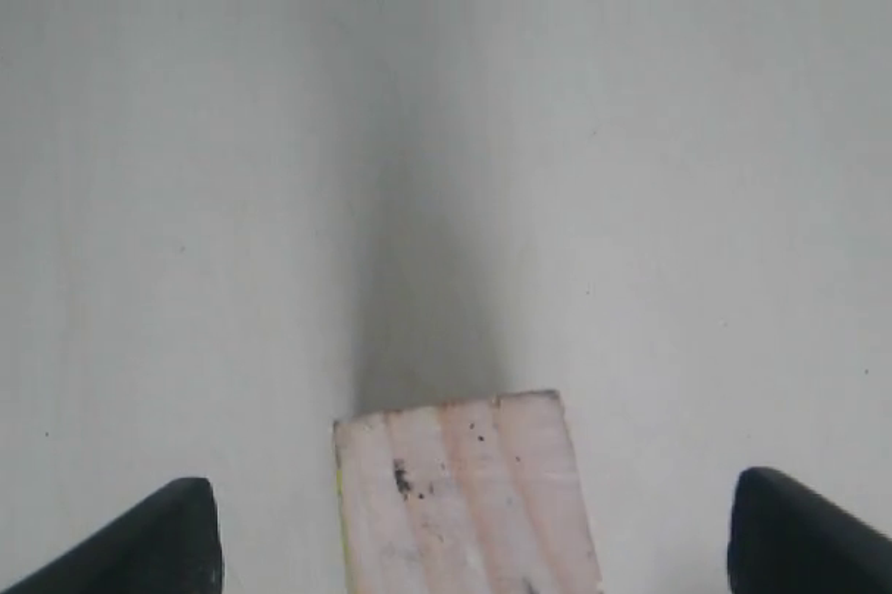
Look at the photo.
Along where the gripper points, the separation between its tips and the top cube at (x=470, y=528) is 2.1 cm.
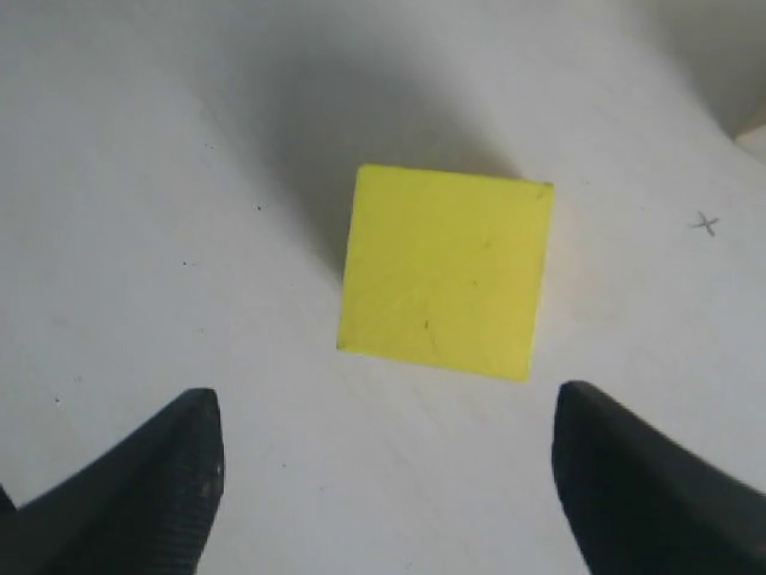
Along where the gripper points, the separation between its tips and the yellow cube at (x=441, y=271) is 6.4 cm.
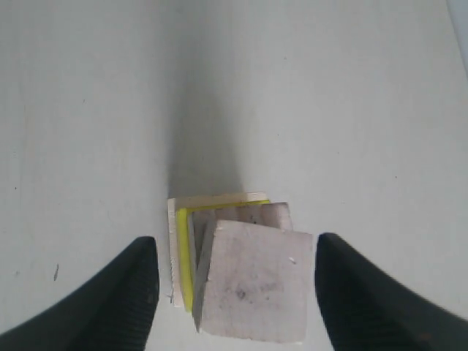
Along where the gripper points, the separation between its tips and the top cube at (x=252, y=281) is 1.0 cm.
